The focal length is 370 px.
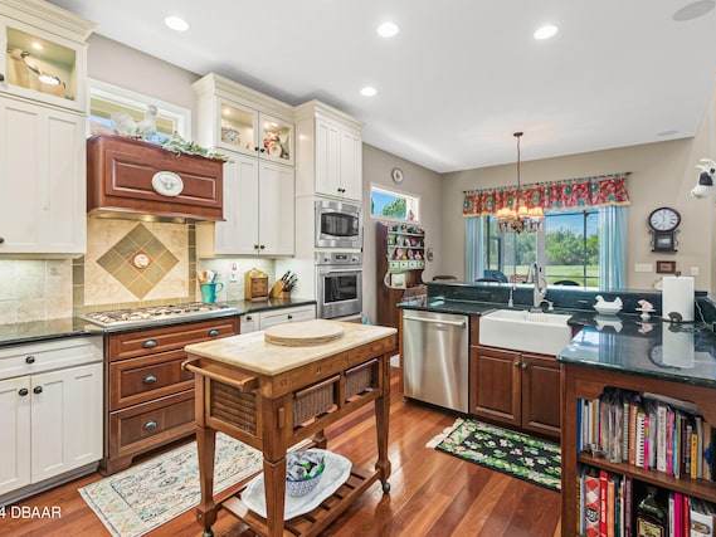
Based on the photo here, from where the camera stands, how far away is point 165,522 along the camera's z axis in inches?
73.0

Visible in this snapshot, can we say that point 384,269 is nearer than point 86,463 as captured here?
No

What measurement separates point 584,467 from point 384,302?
363cm

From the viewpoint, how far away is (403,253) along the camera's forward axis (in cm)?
564

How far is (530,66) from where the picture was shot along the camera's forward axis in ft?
10.0

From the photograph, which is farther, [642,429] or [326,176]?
[326,176]

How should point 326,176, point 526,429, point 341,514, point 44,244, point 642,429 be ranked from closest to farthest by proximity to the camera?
point 642,429 → point 341,514 → point 44,244 → point 526,429 → point 326,176

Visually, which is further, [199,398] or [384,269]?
[384,269]

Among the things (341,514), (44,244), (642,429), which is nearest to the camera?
(642,429)

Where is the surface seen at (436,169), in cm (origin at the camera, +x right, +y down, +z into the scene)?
(141, -179, 666)

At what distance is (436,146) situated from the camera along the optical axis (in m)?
5.31

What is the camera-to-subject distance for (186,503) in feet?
6.54

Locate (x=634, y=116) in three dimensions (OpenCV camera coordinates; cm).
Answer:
(314, -172, 416)

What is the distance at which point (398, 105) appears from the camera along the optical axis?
3.87 metres

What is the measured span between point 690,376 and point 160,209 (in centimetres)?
305

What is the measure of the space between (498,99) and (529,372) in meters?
2.69

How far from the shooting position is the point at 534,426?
2650 mm

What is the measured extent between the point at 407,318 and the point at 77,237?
249cm

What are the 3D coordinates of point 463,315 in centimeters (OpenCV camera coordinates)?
(85, 37, 296)

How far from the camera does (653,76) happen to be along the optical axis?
3232mm

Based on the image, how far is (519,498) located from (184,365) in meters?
1.89

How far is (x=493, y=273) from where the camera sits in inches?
247

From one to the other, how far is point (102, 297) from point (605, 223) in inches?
244
